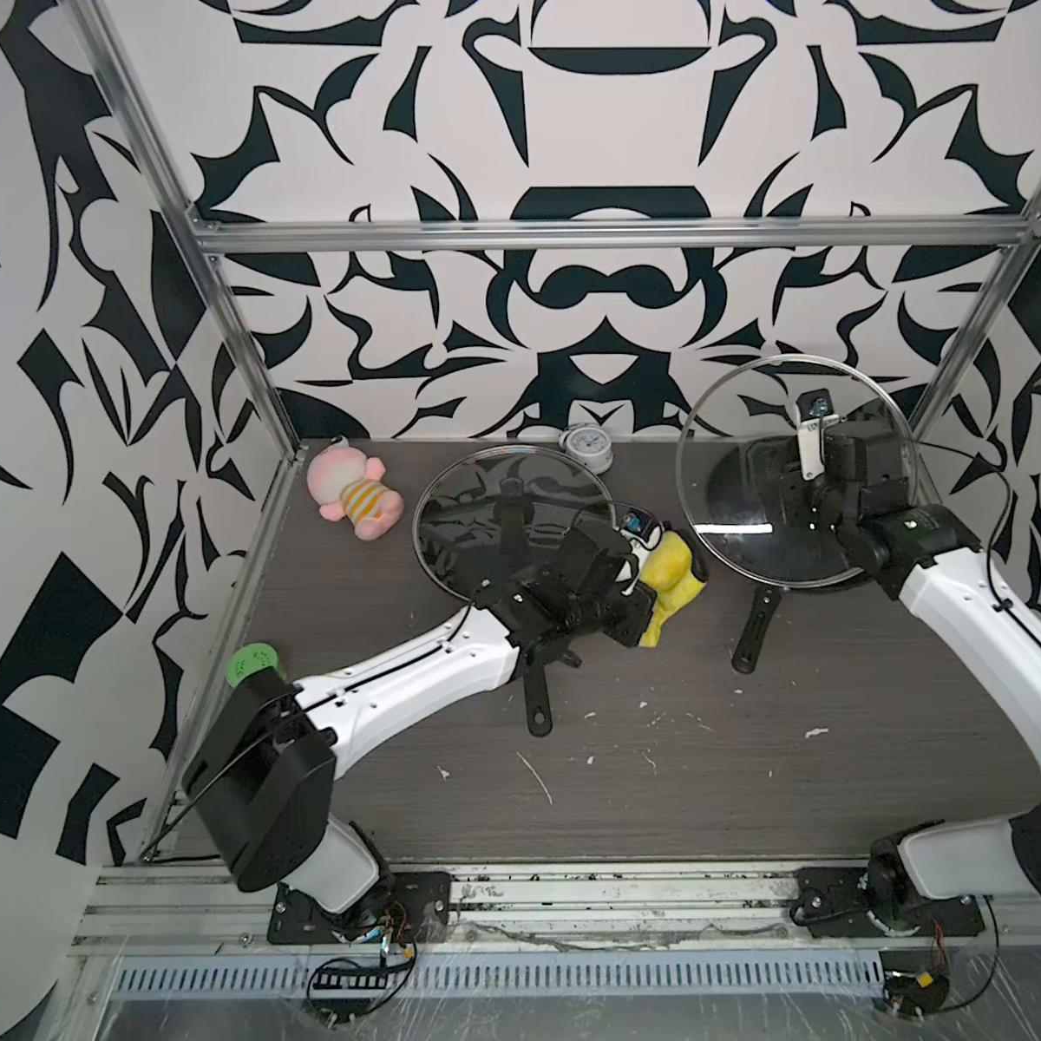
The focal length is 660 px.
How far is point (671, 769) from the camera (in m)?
0.862
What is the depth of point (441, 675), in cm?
52.0
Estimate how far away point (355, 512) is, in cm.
106.4
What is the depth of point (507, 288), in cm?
104.0
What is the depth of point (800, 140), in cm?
86.9
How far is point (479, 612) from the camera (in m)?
0.578
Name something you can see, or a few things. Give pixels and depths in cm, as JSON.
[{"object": "pink plush toy", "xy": [349, 484], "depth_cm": 108.0}]
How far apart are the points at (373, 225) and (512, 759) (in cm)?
77.4
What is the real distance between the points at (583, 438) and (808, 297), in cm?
43.8
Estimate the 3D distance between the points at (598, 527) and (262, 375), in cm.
77.7
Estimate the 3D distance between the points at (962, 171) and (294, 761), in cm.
105.7
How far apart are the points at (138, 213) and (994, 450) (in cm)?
129.5
